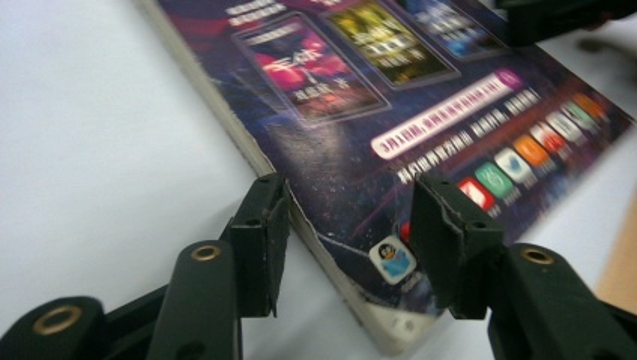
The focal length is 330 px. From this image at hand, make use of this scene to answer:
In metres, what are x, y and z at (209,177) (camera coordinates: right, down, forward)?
(-0.038, -0.001, 0.114)

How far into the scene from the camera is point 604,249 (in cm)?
13.0

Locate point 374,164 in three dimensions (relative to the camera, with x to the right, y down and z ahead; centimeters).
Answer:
(2.1, -0.6, 12.2)

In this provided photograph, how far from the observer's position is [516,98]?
0.16 m

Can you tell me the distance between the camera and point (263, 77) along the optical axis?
5.25 inches

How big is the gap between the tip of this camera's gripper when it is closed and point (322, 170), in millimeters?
14

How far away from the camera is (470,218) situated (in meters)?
0.07

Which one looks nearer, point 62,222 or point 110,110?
point 62,222

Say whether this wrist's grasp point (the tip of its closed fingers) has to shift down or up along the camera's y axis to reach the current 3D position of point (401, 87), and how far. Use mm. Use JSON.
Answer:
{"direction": "up", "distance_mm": 50}

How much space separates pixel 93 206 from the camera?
0.10m

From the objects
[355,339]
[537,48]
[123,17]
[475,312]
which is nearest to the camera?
[475,312]

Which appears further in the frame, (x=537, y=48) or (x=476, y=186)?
(x=537, y=48)

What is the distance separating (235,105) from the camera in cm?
12.2

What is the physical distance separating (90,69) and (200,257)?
0.11 meters

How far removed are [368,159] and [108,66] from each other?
11.0 cm

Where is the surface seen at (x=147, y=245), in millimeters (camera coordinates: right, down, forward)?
(-51, 20, 98)

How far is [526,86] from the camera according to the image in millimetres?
169

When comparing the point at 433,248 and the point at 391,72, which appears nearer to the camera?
the point at 433,248

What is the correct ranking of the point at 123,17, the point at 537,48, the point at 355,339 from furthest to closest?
1. the point at 537,48
2. the point at 123,17
3. the point at 355,339

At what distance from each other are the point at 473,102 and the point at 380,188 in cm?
7.5

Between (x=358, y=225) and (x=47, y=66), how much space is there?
0.13 m

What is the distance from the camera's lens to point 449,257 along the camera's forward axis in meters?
0.07

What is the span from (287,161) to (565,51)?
0.706 feet

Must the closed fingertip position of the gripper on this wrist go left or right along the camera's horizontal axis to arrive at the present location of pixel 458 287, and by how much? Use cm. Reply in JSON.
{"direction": "right", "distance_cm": 2.1}

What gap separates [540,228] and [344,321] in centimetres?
9.0

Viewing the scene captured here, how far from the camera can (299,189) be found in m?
0.10

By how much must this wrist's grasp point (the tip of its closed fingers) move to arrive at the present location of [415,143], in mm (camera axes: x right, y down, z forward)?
(30, -23, 19)
